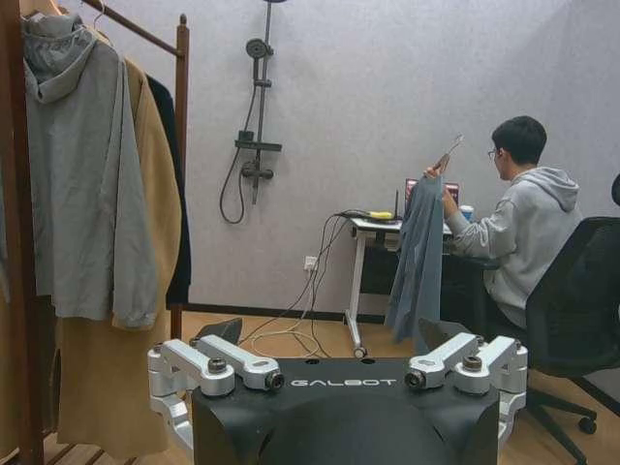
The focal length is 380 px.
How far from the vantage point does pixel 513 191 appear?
4.796ft

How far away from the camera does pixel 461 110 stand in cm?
236.9

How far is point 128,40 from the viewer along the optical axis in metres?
2.209

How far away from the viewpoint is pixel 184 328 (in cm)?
223.9

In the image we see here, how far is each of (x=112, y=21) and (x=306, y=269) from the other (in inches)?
72.64

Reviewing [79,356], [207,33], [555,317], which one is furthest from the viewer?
[207,33]

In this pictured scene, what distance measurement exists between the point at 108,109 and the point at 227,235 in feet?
5.359

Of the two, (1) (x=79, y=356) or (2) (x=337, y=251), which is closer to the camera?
(1) (x=79, y=356)

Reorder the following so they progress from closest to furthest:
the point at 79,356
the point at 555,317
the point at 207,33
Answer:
1. the point at 79,356
2. the point at 555,317
3. the point at 207,33

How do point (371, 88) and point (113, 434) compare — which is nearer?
point (113, 434)

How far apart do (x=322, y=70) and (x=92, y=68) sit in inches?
66.19

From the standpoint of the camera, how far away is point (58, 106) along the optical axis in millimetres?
845

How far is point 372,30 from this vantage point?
2250 millimetres

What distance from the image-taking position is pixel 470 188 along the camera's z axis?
2.464 metres

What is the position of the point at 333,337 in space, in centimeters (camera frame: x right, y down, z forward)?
(13.4, 60.1, 232.0)

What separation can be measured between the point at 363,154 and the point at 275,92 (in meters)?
0.652

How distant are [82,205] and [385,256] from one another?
172.1 cm

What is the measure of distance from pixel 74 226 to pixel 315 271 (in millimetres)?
1758

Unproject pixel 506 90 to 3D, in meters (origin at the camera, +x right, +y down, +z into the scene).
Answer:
(1.207, -0.918, 2.358)

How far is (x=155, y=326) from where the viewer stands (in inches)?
38.33

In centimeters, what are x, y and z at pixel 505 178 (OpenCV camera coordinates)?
(84.1, -25.9, 165.6)

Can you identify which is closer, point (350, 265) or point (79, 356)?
point (79, 356)

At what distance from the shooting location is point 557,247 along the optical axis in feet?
4.697
